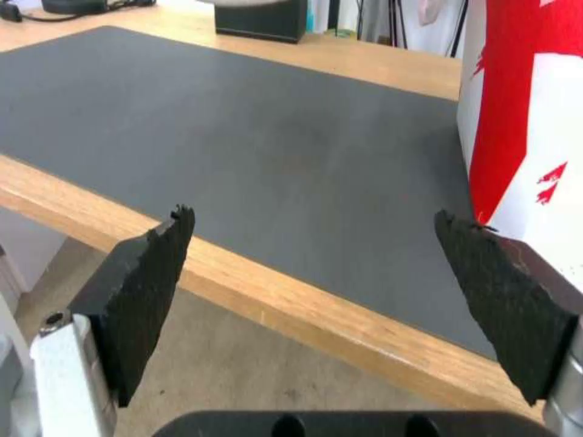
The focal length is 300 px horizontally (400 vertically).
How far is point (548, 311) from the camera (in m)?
0.078
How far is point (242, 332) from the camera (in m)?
1.088
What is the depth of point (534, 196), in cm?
21.0
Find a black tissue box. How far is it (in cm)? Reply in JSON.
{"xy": [278, 22], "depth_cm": 68.1}
